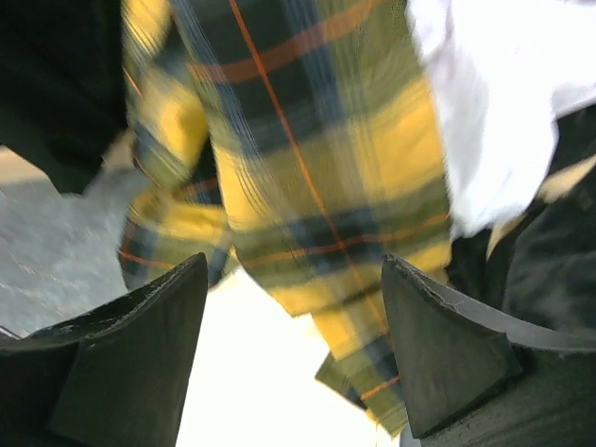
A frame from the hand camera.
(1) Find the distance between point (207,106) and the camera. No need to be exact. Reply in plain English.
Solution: Looks like 151 millimetres.
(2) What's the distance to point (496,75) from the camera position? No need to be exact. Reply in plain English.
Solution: 309 millimetres from the camera.
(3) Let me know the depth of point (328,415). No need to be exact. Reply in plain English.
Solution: That's 352 millimetres.
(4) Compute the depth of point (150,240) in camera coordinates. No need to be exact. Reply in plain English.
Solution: It's 319 millimetres away.
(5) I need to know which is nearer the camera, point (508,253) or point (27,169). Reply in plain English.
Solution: Pretty sure it's point (508,253).
